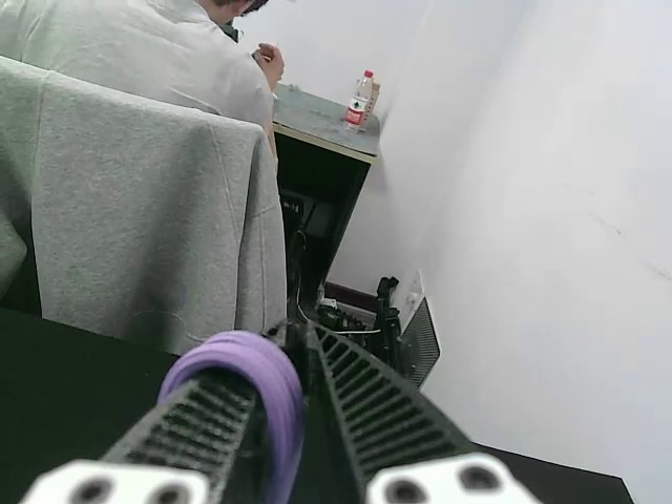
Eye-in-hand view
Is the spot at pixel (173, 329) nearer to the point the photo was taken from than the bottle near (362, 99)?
Yep.

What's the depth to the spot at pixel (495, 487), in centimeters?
8 centimeters.

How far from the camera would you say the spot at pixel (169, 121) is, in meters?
0.56 meters.

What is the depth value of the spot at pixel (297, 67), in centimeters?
188 centimeters.

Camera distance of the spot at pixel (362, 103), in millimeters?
1788 millimeters.

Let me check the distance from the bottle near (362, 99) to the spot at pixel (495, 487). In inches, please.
72 inches.

